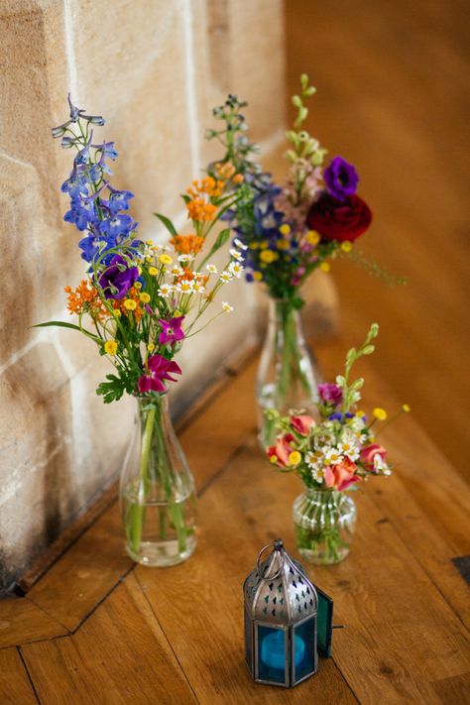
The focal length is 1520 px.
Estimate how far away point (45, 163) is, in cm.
156.5
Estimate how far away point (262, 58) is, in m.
2.038
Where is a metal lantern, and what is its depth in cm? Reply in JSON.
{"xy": [281, 621], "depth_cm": 145.7}
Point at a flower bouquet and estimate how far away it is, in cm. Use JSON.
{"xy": [143, 328], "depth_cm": 154.6}
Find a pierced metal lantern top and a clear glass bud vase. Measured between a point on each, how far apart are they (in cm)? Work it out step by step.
Pierced metal lantern top: pixel (279, 589), depth ≈ 145.3 cm
Clear glass bud vase: pixel (158, 490), depth ≈ 165.1 cm
Gap in the image plane ≈ 14.7 cm
Depth gap = 165.1 - 145.3 = 19.8 cm
Straight-line distance = sqrt(gap in the image plane^2 + depth gap^2) = sqrt(14.7^2 + 19.8^2) = 24.7 cm
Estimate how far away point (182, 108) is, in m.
1.845
